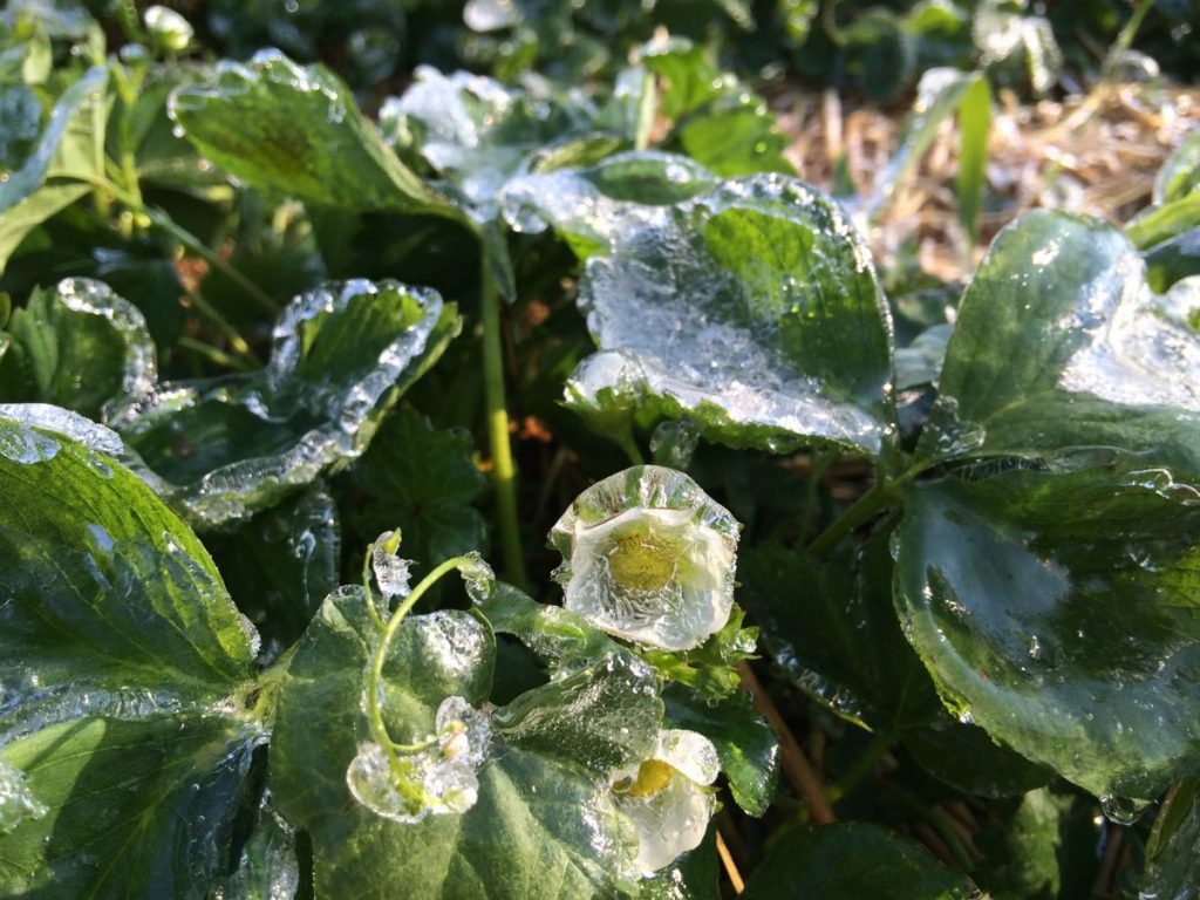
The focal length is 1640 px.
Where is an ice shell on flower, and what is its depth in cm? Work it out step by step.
Location: (648, 557)
Edges: (577, 502), (728, 619)
Span in pixels = sqrt((728 - 577)^2 + (619 - 502)^2) = 191 px
Actual span: about 2.8 cm
Distance = focal length * actual span / span in pixels = 1640 * 2.8 / 191 = 24.0 cm
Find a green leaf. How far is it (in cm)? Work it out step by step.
Location: (294, 401)
Edges: (166, 485), (441, 300)
Span in pixels = sqrt((441 - 166)^2 + (485 - 300)^2) = 331 px
Actual span: about 6.0 cm
Distance = focal length * actual span / span in pixels = 1640 * 6.0 / 331 = 29.7 cm
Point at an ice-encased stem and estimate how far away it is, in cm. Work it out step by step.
Location: (498, 423)
Edges: (482, 241), (515, 585)
Span in pixels = sqrt((515 - 482)^2 + (585 - 241)^2) = 346 px
Actual span: about 6.6 cm
Distance = focal length * actual span / span in pixels = 1640 * 6.6 / 346 = 31.3 cm
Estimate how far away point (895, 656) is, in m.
0.285
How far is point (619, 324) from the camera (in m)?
0.283
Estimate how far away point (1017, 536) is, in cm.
27.5
